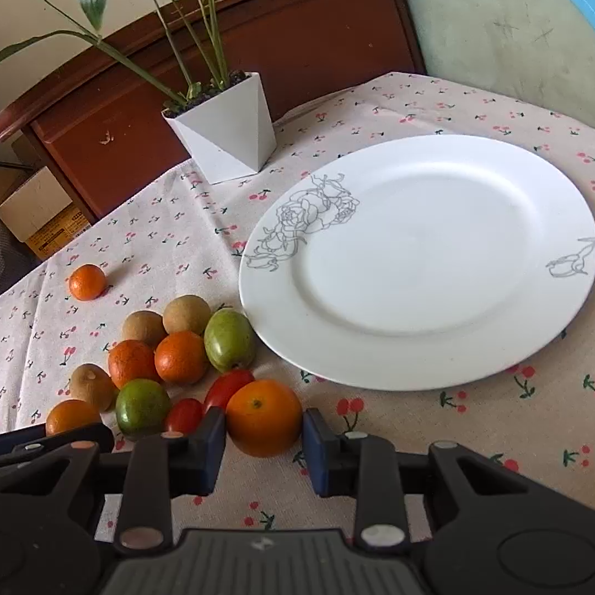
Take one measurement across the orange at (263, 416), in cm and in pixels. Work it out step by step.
True size ≈ 2.7 cm
Endpoints: (263, 380), (263, 456)
Size in the image = 456 - 380 = 76 px
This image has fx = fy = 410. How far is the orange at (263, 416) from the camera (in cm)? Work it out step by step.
Depth = focal length * true size / size in the image = 410 * 2.7 / 76 = 14.6 cm
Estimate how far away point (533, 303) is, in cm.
14.8
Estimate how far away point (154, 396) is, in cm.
19.2
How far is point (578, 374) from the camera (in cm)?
13.2
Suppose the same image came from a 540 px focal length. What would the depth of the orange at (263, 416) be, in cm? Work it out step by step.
Depth = focal length * true size / size in the image = 540 * 2.7 / 76 = 19.2 cm
